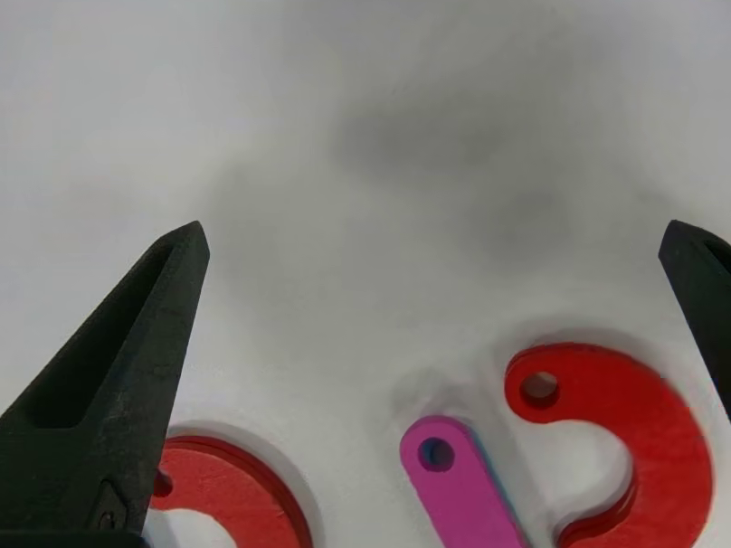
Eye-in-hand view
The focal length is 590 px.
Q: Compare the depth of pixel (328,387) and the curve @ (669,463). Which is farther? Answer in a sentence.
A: Of the two, pixel (328,387) and the curve @ (669,463), the farther is pixel (328,387).
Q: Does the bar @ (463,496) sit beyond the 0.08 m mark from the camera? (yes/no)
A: yes
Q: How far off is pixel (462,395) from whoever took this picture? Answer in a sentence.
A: The depth of pixel (462,395) is 0.16 m.
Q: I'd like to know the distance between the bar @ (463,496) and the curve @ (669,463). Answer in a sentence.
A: The estimated distance from the curve @ (669,463) to the bar @ (463,496) is 0.05 m.
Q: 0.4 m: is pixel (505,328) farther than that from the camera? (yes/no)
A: no
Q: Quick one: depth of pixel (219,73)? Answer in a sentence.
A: In this image, the depth of pixel (219,73) is roughly 0.16 m.
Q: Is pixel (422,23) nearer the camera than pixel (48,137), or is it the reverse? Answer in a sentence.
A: Of pixel (422,23) and pixel (48,137), the camera is closer to pixel (422,23).
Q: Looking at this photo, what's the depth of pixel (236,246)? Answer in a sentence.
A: Pixel (236,246) is at a depth of 0.17 m.
